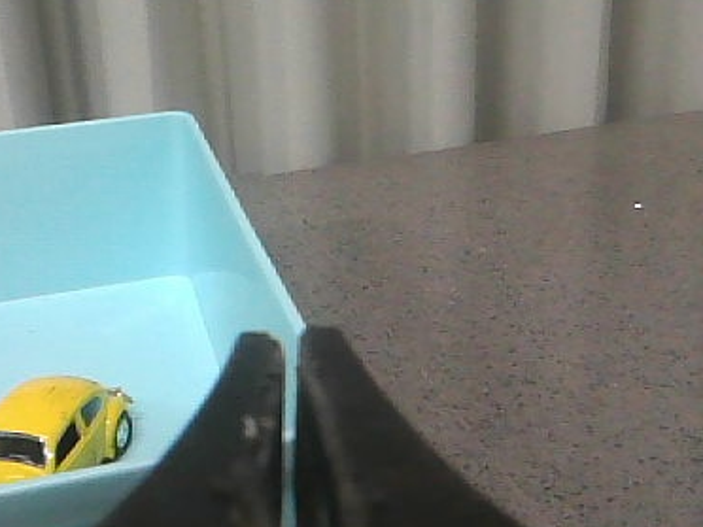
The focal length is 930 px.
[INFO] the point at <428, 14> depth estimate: 72 cm
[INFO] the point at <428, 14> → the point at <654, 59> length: 21 cm
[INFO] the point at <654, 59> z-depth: 80 cm
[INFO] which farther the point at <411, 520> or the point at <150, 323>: the point at <150, 323>
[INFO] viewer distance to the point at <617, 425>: 44 cm
